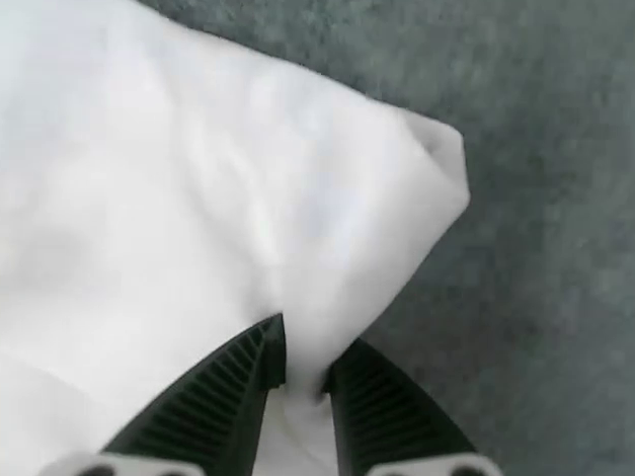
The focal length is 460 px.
Ranking point 464,306 and point 393,372 by distance from the camera, which comes out farther?
point 464,306

Ranking point 113,81 and point 585,223 by distance from the camera, which comes out farther?
point 585,223

Ranking point 17,183 and point 537,300 by distance from the camera, which comes out farther?
point 537,300

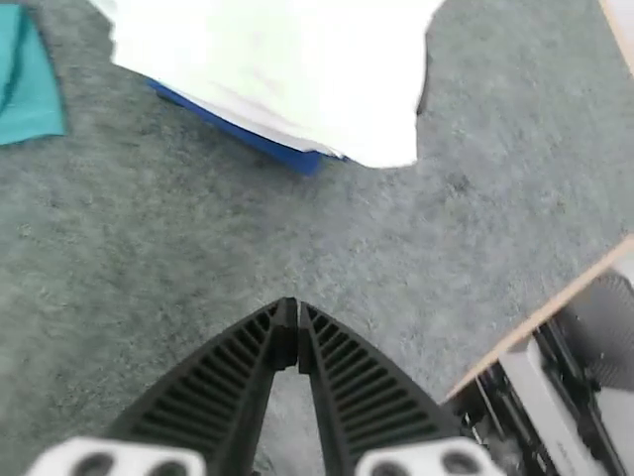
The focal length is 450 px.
Ranking point 264,318 and point 445,205 by distance from the camera, which comes out farther?
point 445,205

Ranking point 497,98 and point 22,417 by distance from the camera, which comes out farther?
point 497,98

Ranking point 444,290 and point 610,149 by distance from the camera, which comes out farther?
point 610,149

